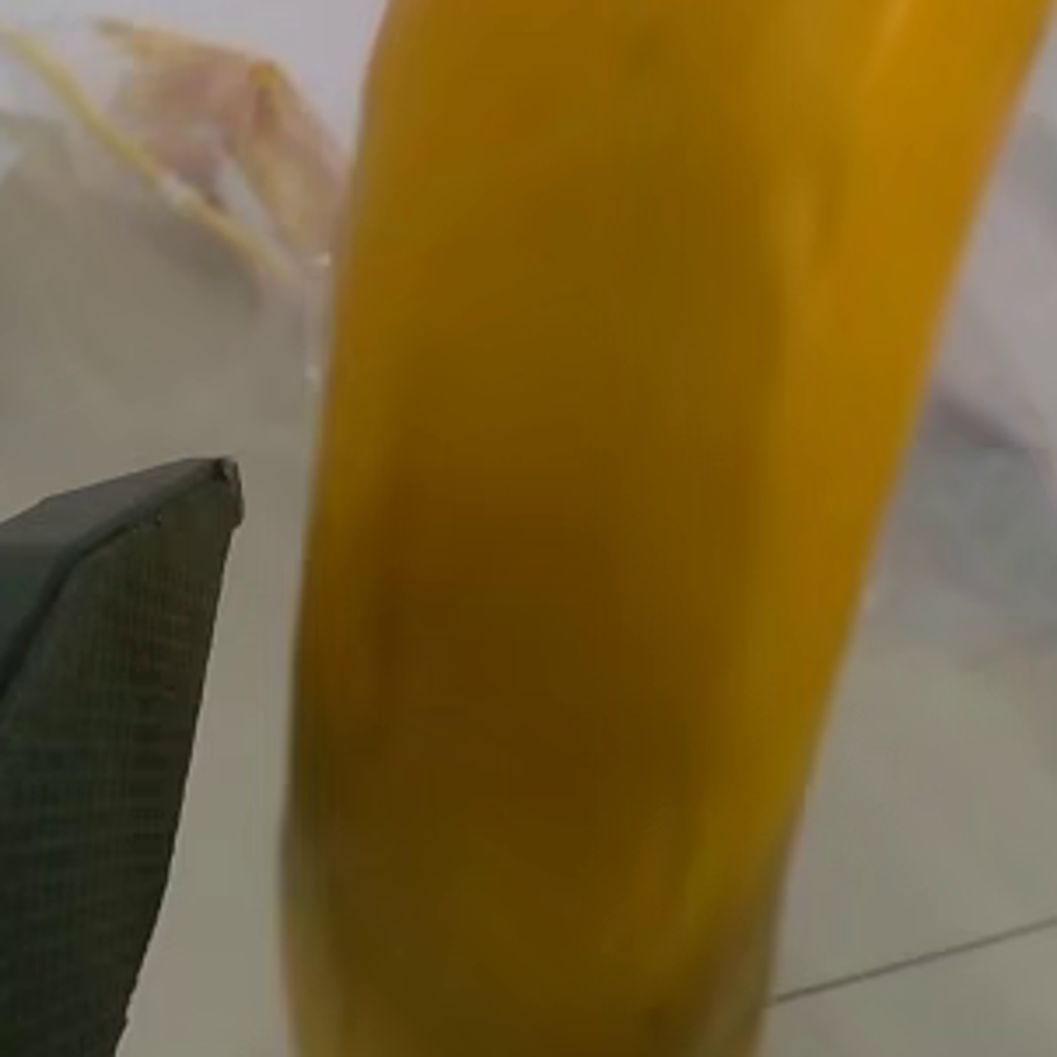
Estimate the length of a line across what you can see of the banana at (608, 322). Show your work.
Real span ≈ 3.2 cm
Edges: (347, 234), (910, 425)
Apparent span = √((910 - 347)² + (425 - 234)²) = 595 px
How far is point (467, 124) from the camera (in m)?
0.07
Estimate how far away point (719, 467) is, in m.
0.07
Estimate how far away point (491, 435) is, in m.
0.07
